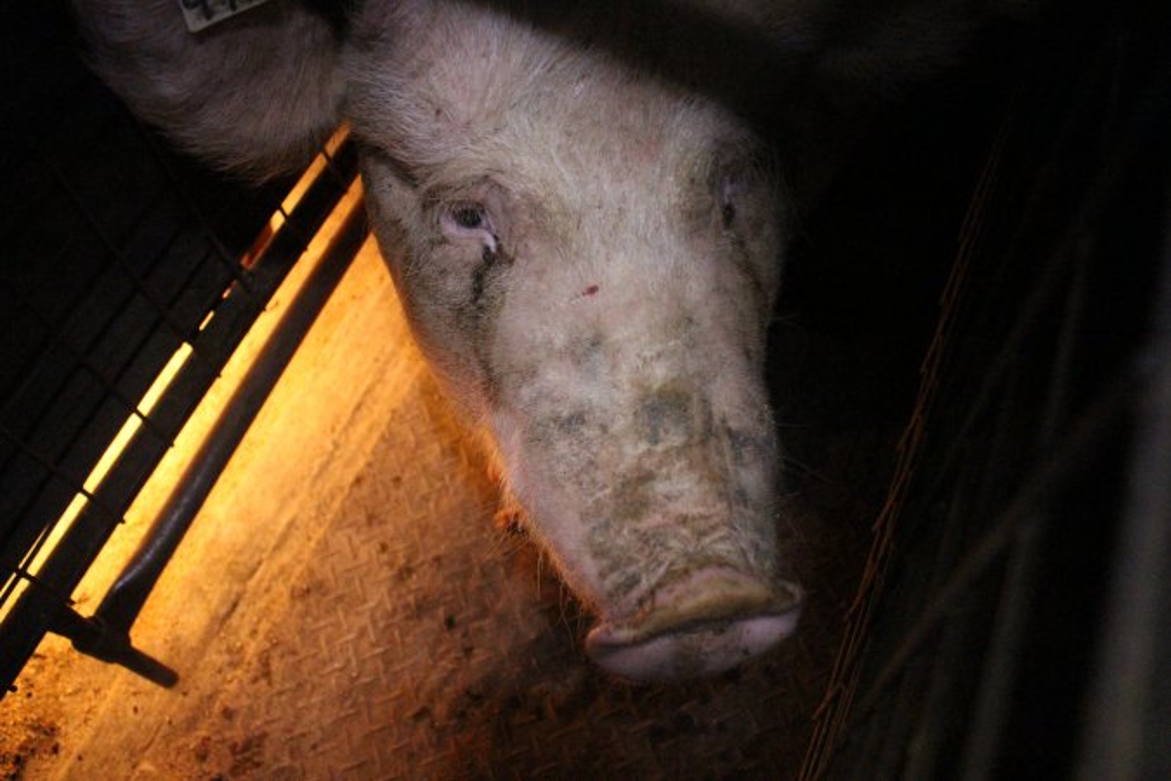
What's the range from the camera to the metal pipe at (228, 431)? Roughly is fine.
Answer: ~0.78 meters
